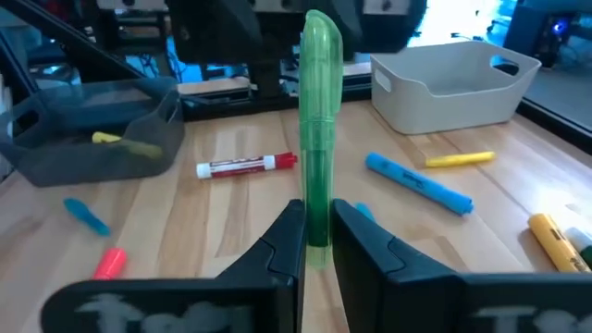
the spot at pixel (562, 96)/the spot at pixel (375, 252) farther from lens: The spot at pixel (562, 96).
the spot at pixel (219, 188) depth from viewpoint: 35.1 cm.
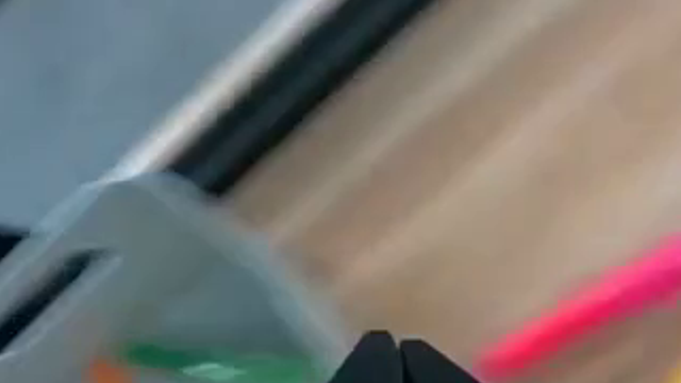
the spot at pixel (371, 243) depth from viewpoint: 23.7 cm.
